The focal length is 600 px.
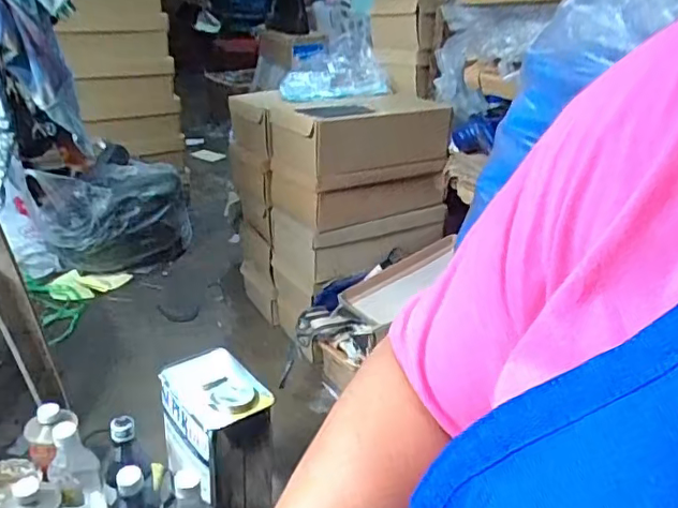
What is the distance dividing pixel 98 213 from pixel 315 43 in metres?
1.18

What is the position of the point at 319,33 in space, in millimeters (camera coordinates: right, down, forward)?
(-76, -830, 2261)

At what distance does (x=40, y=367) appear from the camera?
0.96m

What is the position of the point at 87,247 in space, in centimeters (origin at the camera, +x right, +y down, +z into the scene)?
(-62.5, -1.7, 146.7)

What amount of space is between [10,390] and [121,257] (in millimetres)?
463

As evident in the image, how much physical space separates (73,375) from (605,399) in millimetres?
1166

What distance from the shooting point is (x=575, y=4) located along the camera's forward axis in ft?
2.46

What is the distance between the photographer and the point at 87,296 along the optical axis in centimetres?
142.4

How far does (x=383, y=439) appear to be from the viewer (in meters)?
0.32

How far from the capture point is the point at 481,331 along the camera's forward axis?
272 millimetres

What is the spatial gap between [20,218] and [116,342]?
44.0 cm

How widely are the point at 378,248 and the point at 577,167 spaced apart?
96.9 cm

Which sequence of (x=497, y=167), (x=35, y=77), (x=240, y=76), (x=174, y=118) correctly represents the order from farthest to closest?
(x=240, y=76)
(x=174, y=118)
(x=497, y=167)
(x=35, y=77)

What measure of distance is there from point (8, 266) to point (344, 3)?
1.98 m

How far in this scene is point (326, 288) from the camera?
1.15 metres

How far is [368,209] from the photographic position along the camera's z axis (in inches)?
45.33

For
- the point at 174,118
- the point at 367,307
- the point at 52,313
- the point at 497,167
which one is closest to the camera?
the point at 497,167

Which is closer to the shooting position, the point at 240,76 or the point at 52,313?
the point at 52,313

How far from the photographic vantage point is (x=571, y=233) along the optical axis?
218 mm

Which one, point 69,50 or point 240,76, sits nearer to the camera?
point 69,50

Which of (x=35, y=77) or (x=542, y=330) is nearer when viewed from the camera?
(x=542, y=330)

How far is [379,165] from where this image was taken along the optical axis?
1136 mm

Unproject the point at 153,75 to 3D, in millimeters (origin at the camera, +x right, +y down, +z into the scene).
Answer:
(-521, -503, 1670)
